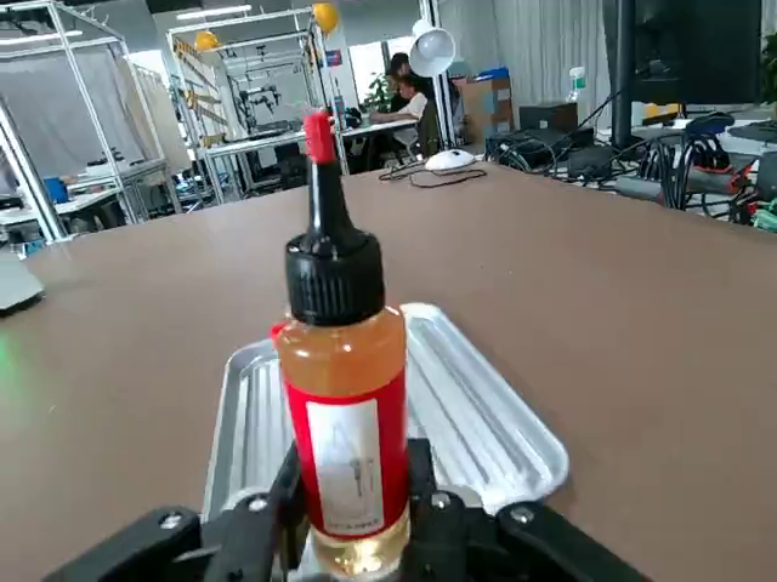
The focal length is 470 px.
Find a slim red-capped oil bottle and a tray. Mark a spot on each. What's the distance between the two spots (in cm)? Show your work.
Slim red-capped oil bottle: pixel (341, 342), depth: about 10.4 cm
Tray: pixel (492, 448), depth: about 27.6 cm
Gap across the image: about 10.7 cm
Depth gap = 27.6 - 10.4 = 17.2 cm
Total distance = sqrt(gap across the image^2 + depth gap^2) = sqrt(10.7^2 + 17.2^2) = 20.3 cm
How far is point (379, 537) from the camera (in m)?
0.127
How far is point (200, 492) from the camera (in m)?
0.289
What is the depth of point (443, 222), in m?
0.769
